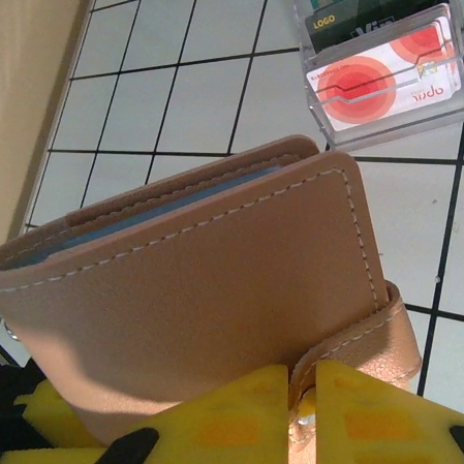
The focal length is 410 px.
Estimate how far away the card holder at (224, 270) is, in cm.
8.2
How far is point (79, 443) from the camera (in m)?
0.110
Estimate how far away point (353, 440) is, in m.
0.061
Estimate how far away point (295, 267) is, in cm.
7.7
